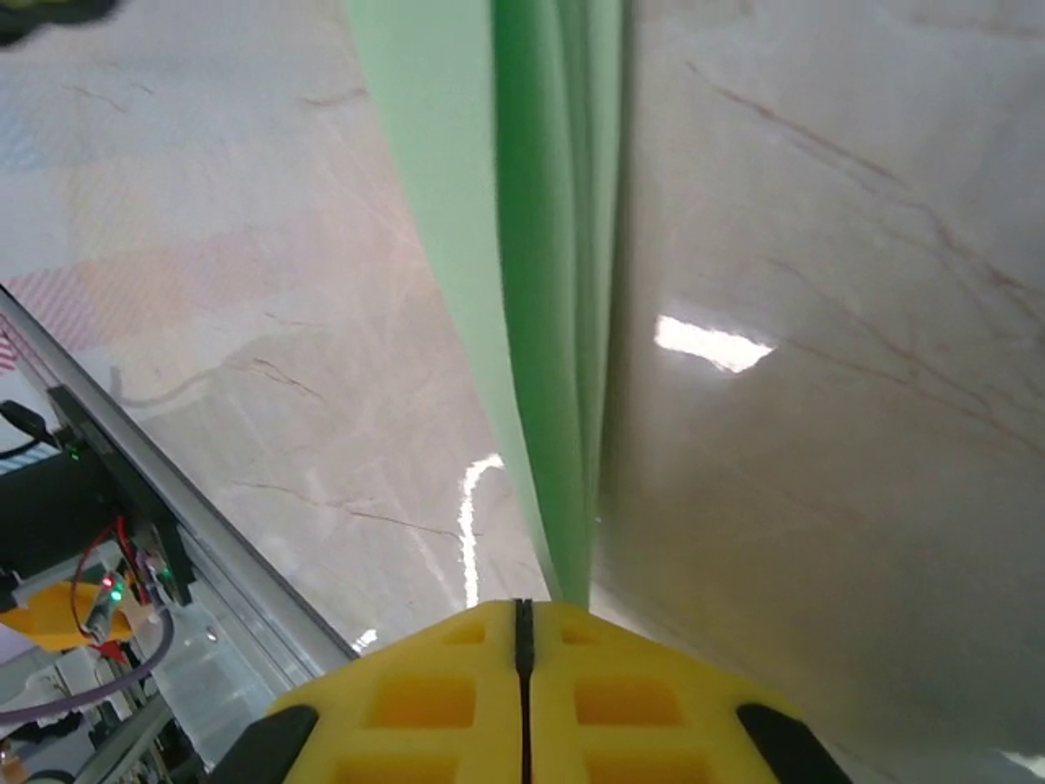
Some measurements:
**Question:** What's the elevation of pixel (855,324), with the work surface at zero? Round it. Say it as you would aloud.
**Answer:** zero inches

